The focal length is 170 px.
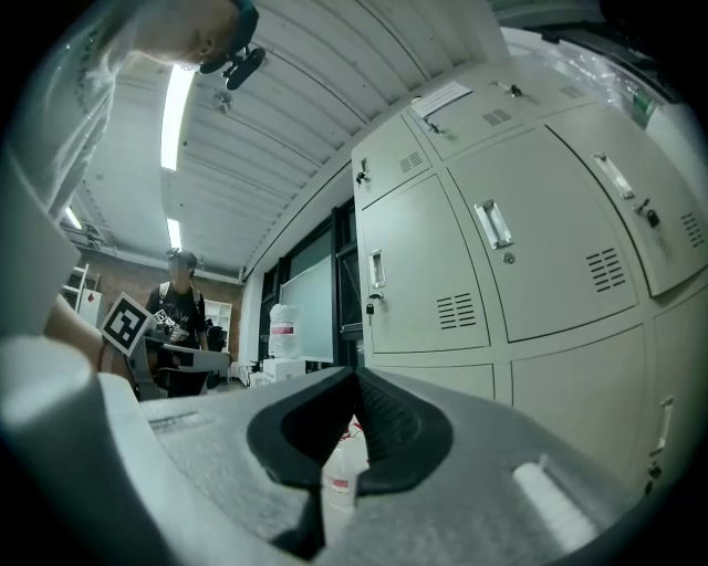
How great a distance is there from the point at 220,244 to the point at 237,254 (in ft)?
1.664

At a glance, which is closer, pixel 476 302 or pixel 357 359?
pixel 476 302

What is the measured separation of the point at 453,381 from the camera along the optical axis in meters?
0.262

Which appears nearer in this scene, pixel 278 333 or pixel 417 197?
pixel 417 197

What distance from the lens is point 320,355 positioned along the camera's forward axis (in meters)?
1.832

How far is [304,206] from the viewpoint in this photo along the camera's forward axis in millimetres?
2110

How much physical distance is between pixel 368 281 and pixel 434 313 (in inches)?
7.89

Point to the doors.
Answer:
(531, 243)

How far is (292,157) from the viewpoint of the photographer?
5.321ft

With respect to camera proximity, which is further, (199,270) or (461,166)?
(199,270)

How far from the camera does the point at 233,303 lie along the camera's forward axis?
392.8 centimetres

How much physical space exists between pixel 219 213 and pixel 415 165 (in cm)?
311.4

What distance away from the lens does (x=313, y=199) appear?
197.8cm

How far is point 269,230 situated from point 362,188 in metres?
2.854

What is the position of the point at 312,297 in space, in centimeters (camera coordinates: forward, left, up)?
(217.1, 55.0, -19.6)

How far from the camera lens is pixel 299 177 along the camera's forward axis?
190.6 cm

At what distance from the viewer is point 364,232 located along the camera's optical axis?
51.7 cm

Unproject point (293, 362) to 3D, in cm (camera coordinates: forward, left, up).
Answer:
(127.4, 50.2, -65.8)
